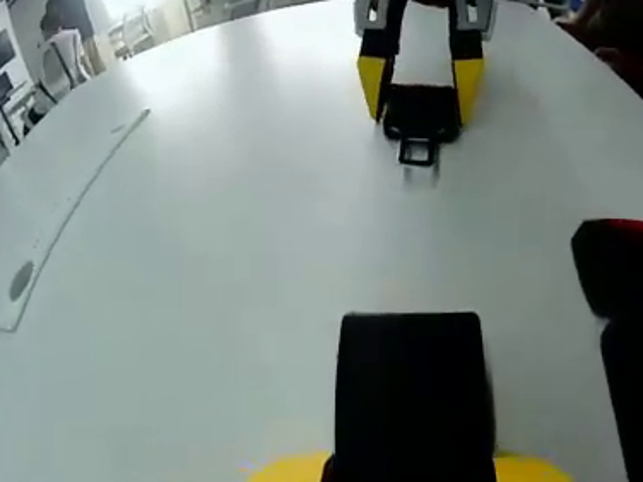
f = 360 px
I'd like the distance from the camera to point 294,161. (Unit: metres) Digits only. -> 0.248
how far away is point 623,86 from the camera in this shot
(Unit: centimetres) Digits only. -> 27.5
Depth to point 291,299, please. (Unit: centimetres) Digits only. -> 17.4
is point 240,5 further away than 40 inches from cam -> yes
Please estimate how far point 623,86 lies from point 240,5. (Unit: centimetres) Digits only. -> 236.5
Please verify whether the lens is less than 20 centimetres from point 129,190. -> no
